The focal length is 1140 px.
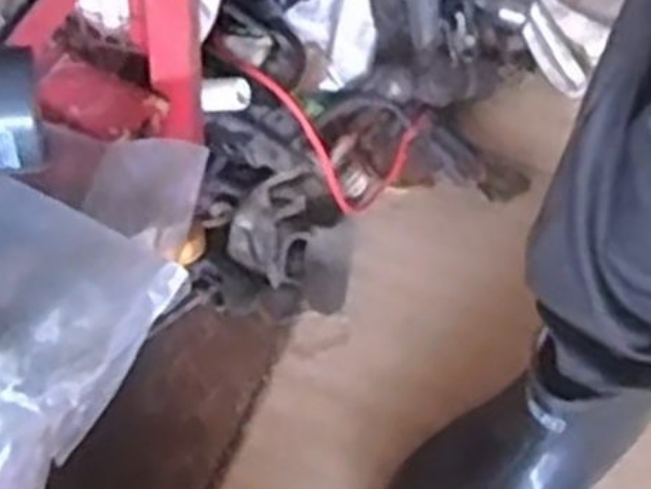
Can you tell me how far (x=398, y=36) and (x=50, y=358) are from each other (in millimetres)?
452

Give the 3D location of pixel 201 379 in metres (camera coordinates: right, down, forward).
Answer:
(-0.088, 0.097, 0.814)

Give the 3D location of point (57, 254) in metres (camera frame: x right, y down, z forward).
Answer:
(-0.145, 0.005, 0.619)

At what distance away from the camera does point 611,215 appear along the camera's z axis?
0.642 metres

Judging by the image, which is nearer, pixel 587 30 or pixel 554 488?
pixel 554 488

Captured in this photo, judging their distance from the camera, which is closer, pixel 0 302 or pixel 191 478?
pixel 0 302

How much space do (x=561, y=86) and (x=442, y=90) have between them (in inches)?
5.14

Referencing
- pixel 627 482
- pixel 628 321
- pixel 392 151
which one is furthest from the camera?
pixel 392 151

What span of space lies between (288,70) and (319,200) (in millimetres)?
105

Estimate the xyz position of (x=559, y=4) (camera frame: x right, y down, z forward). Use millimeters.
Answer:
(206, -210, 1007)

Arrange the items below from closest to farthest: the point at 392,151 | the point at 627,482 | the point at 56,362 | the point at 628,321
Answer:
the point at 56,362 → the point at 628,321 → the point at 627,482 → the point at 392,151

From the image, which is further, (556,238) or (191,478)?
(191,478)

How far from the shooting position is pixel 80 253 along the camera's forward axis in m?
0.616

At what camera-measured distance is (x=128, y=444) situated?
782 mm

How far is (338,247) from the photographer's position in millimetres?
869

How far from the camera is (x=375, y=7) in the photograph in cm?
91.5

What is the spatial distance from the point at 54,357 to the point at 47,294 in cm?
3.6

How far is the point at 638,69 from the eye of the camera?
61.7cm

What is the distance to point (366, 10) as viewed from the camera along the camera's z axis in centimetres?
91.5

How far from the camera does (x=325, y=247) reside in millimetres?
864

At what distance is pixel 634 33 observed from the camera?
2.018 feet

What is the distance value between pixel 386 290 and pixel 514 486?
0.658 feet

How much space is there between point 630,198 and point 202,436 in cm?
33.9
